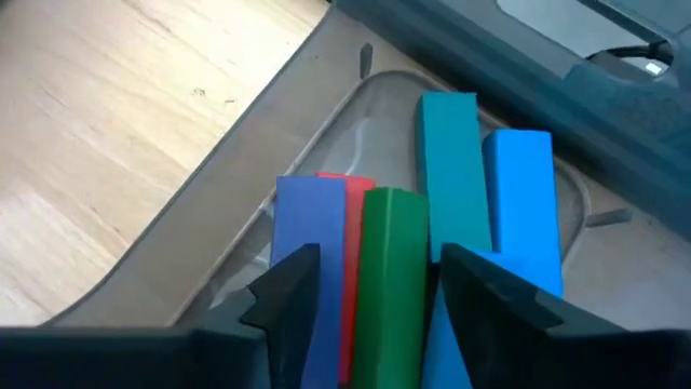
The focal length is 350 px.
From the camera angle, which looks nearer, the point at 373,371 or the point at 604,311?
the point at 373,371

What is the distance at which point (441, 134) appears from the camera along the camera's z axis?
14.2cm

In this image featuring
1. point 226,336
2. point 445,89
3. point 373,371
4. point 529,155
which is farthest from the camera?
point 445,89

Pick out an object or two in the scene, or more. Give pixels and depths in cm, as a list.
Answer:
- green bar (393, 283): 11.0 cm
- long blocks (454, 172): 13.7 cm

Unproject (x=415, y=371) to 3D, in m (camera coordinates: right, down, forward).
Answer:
(0.022, 0.055, 0.109)

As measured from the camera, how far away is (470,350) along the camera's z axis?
8.5 cm

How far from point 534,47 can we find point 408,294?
0.10 m

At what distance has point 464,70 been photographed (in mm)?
156

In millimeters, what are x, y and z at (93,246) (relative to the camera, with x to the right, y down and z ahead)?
(-108, 22, 148)

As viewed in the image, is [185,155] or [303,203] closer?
[303,203]

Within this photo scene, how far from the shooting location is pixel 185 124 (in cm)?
16.2

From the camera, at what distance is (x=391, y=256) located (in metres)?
0.11

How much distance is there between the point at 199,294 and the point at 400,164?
103mm

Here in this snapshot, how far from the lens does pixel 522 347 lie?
0.06 m

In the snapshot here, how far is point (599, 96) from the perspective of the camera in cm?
12.5

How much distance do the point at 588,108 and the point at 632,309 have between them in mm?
88

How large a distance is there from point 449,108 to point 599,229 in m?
0.09

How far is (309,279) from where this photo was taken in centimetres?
8.7
